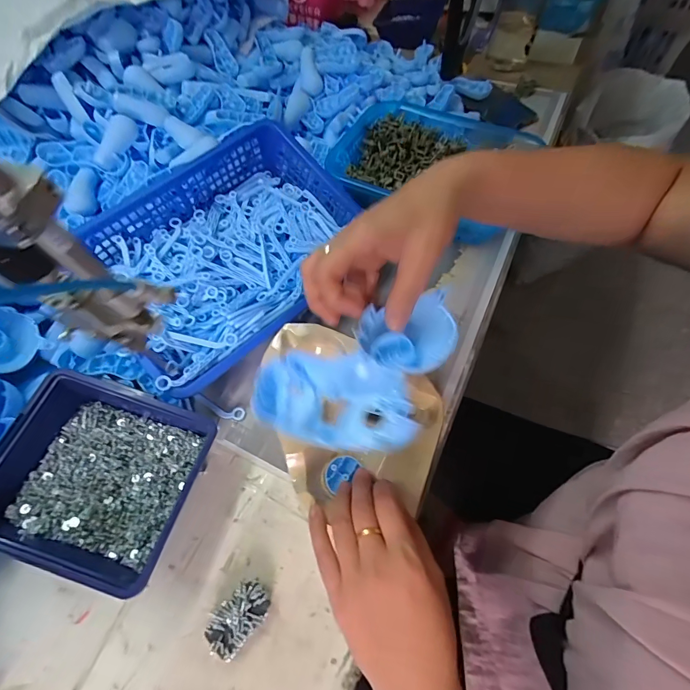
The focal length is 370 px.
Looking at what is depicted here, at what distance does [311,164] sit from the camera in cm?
44.3

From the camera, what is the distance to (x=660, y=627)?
0.581 ft

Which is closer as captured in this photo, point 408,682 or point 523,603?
point 408,682

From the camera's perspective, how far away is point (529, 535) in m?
0.385

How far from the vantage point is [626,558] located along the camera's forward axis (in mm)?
215

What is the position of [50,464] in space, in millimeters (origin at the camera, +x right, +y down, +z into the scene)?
(-267, 108, 329)

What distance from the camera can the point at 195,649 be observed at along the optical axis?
0.300 m

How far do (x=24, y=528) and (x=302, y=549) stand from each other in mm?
234

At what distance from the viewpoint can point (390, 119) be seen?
21.00 inches

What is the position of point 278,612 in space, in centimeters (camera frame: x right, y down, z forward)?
(-5.6, 22.5, 31.0)

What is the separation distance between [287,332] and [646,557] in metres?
0.312

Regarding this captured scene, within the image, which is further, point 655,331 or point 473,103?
point 655,331

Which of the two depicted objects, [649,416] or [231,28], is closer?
[231,28]

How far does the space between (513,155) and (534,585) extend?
0.377 m

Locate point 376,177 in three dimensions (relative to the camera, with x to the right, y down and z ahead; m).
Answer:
(0.043, -0.236, 0.520)

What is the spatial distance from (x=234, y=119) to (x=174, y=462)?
17.46 inches

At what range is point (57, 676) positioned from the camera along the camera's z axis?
0.297 metres

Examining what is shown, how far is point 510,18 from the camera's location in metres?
0.642

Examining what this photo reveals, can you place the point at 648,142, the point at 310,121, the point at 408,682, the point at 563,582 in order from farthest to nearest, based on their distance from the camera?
the point at 648,142
the point at 310,121
the point at 563,582
the point at 408,682

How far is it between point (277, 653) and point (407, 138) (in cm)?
60.3

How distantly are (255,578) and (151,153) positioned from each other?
488 millimetres

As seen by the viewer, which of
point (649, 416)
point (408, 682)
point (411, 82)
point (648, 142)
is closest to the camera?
point (408, 682)

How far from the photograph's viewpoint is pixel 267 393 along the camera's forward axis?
29.3cm
